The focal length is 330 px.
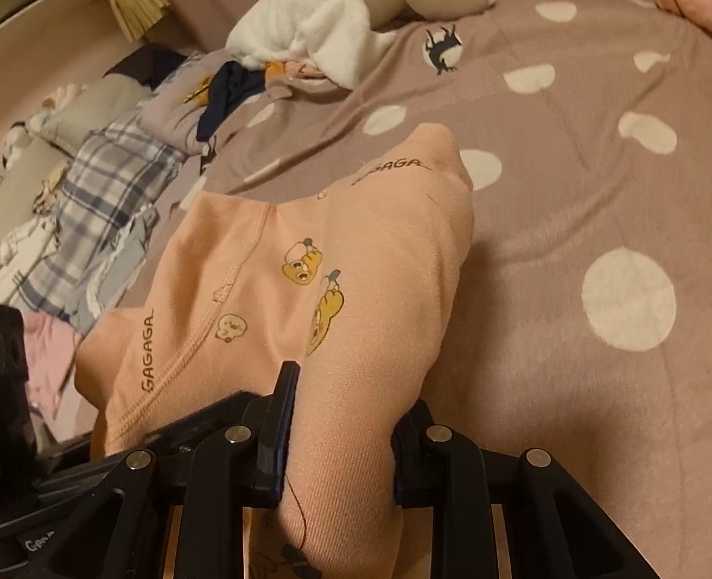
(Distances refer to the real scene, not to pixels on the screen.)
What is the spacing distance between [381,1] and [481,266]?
483 mm

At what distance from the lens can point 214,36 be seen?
1119 millimetres

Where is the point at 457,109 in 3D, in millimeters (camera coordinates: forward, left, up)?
(336, -120, 207)

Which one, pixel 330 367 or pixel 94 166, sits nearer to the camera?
pixel 330 367

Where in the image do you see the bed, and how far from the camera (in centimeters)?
(609, 173), 19.5 centimeters

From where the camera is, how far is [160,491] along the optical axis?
6.0 cm

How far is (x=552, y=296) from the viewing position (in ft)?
0.580

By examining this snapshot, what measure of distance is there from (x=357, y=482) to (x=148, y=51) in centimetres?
164.1

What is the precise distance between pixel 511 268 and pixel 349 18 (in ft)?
1.521

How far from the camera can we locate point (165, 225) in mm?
579

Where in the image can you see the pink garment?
(316, 282)

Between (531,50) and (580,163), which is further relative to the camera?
(531,50)

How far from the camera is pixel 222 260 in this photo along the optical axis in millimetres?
156

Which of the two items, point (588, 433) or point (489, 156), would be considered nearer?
point (588, 433)

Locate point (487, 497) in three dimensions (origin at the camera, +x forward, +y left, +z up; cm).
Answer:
(5.8, -2.9, -4.4)

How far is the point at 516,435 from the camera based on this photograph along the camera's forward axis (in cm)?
14.5

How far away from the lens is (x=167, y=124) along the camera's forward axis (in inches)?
29.08

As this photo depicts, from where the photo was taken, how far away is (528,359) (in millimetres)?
164

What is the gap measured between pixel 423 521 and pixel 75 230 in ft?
2.849
